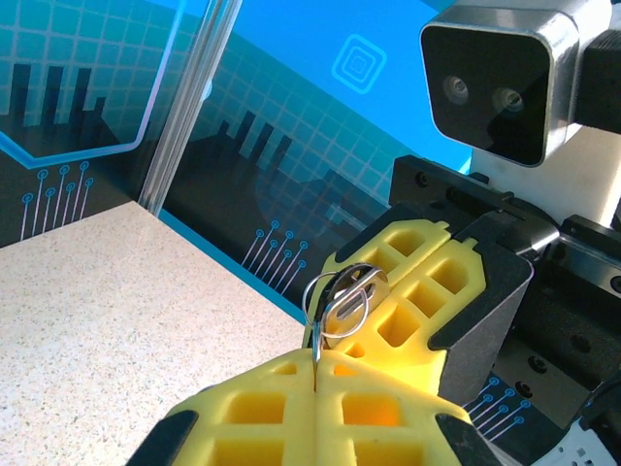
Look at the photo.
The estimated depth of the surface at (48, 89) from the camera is 48.8 cm.
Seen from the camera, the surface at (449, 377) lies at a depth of 10.9 cm.
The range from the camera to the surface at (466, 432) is 5.8 cm.
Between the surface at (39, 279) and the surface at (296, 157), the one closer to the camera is the surface at (39, 279).
